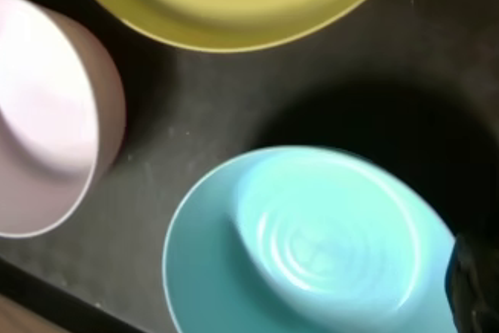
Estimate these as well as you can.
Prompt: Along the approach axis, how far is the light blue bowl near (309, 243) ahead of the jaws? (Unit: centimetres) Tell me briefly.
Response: Close to 11.1 centimeters.

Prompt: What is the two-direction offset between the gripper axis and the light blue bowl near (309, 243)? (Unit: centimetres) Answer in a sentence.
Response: The gripper should go 5.2 centimeters right and 8.9 centimeters down.

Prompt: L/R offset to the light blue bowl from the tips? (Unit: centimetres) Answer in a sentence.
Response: That's 5.2 centimeters right.

